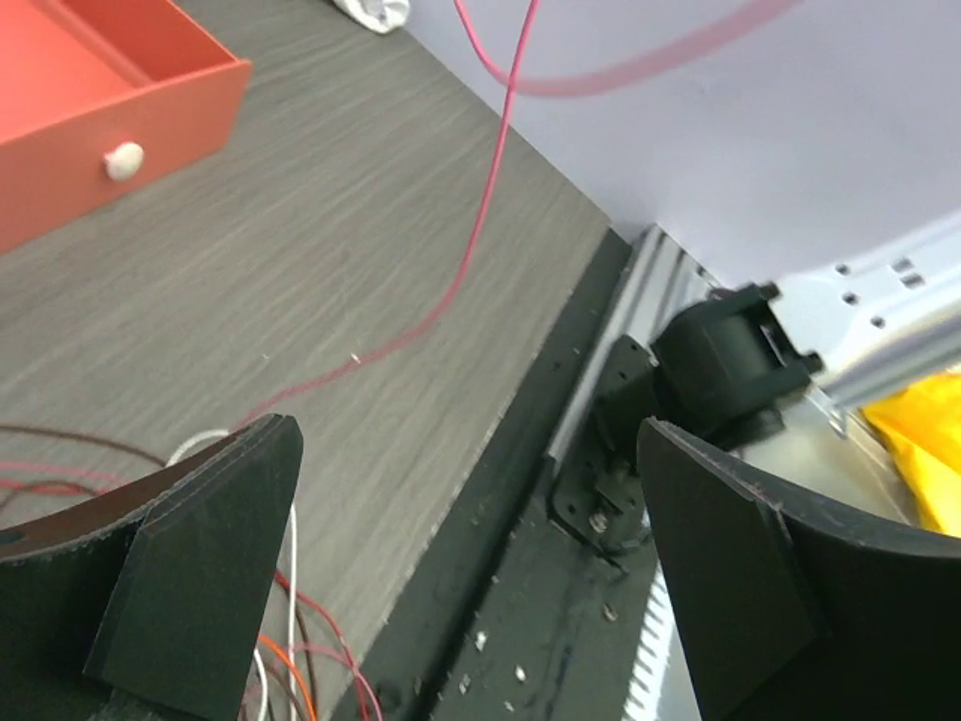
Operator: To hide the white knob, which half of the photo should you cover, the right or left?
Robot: left
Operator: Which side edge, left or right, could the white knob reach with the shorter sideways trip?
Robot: left
